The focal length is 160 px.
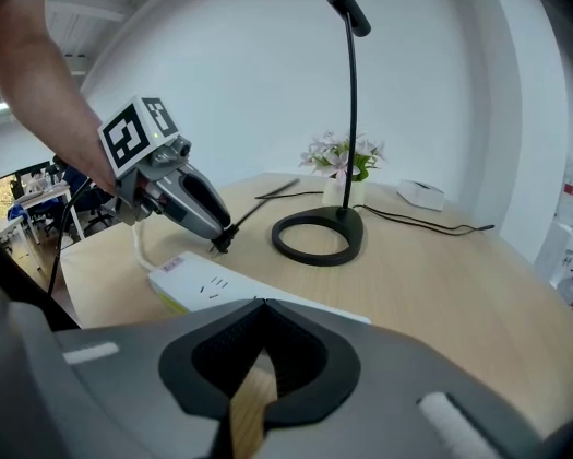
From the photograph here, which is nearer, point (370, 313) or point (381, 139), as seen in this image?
point (370, 313)

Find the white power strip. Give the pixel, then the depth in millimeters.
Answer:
(201, 282), 130 millimeters

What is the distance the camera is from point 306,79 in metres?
0.621

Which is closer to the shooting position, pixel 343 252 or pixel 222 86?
pixel 343 252

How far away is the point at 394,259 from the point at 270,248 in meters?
0.190

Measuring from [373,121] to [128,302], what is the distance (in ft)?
3.146

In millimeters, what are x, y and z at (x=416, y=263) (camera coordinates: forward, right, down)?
(222, 199, 54)

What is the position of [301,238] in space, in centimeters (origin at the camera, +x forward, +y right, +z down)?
(27.2, 2.5, 1.5)

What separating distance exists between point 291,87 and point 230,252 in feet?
2.801

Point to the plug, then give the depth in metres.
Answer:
(227, 239), 0.207 metres

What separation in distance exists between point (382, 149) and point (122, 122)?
1.444 ft

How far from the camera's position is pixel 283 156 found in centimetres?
83.8

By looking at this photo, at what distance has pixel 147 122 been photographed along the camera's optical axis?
0.366ft

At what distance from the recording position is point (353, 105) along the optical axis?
0.238 metres

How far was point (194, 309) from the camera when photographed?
106 millimetres

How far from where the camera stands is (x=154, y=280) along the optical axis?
122mm

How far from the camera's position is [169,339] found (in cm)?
4.7

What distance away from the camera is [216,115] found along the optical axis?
816 millimetres
